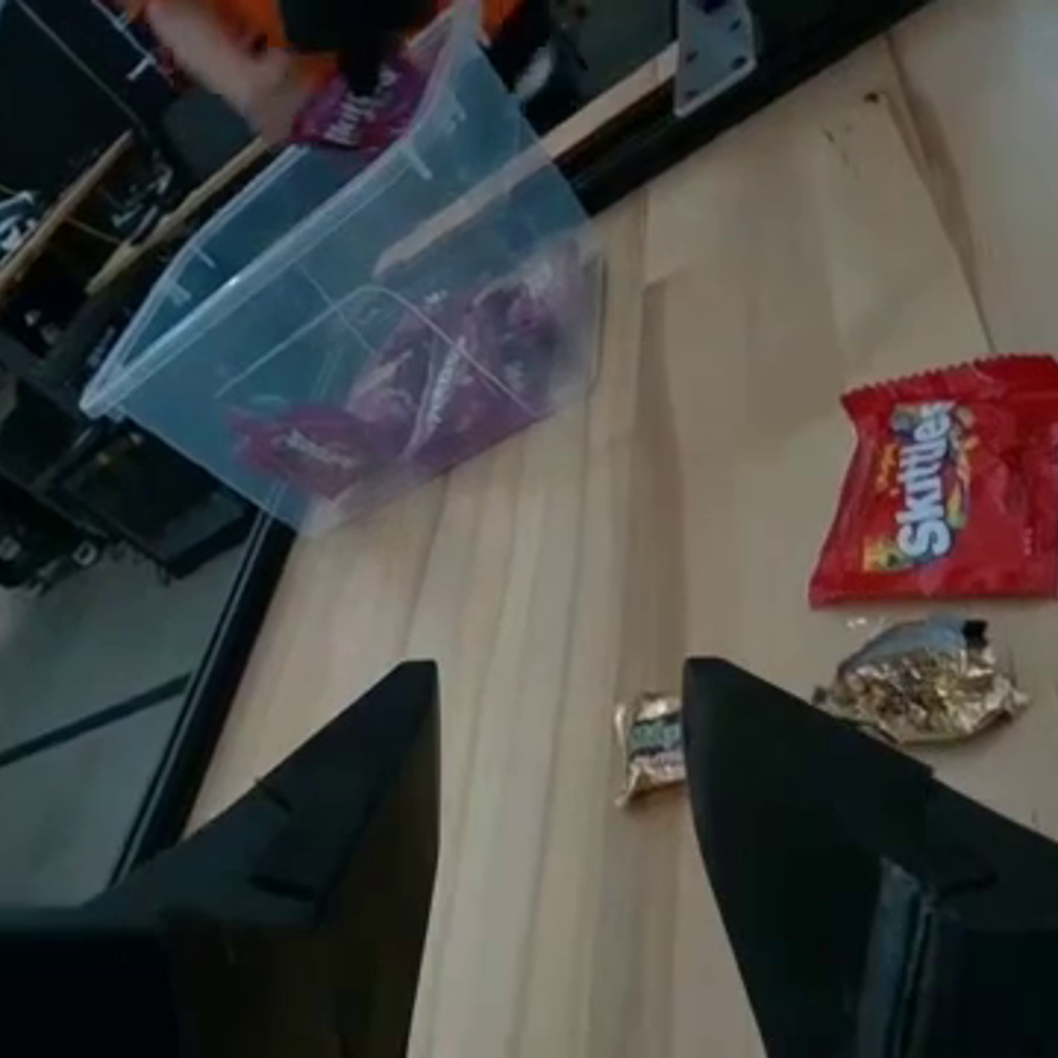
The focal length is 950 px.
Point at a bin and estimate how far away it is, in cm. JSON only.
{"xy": [360, 333], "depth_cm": 45.0}
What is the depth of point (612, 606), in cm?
35.3
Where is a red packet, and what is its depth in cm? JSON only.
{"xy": [947, 530], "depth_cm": 26.3}
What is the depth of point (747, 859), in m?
0.085
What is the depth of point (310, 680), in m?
0.472
